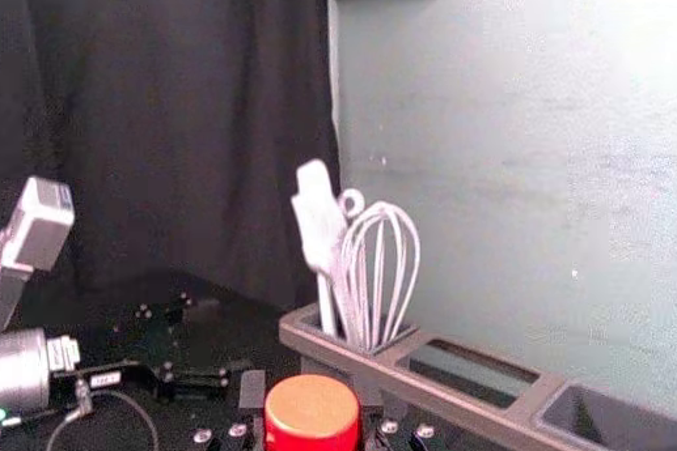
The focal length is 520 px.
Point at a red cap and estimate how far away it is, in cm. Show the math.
Pixel: (309, 408)
Edge pixels: (266, 434), (358, 434)
Apparent size = 358 - 266 = 92 px
Actual size ~ 2.4 cm
Depth = focal length * actual size / apparent size = 520 * 2.4 / 92 = 13.6 cm
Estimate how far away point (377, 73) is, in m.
0.896
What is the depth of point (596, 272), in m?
0.713
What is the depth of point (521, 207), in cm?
76.8
